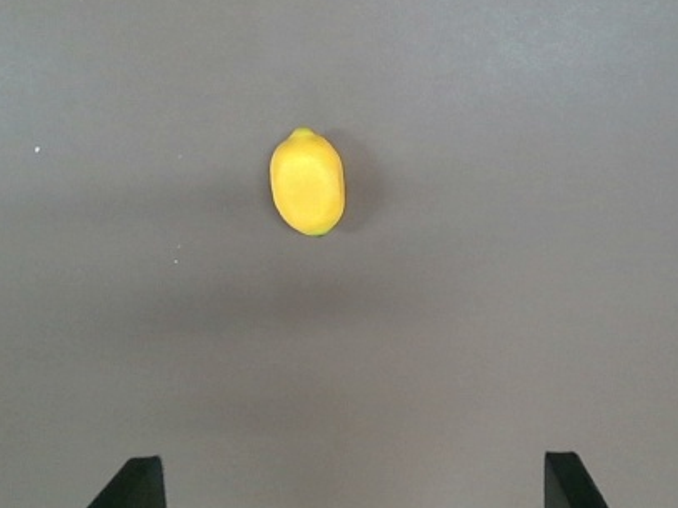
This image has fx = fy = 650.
What lateral correction lines the TCP up with the lemon at (x=305, y=162)?
6.0 cm to the left or so.
In the wrist camera's image, what's the vertical gap between the lemon at (x=305, y=162) and the gripper's pointing direction?
7.3 cm up in the tool frame.
How deep is the lemon at (x=305, y=162) relative to the fingertips, in the gripper's pointing direction?
About 37.0 cm, forward only.
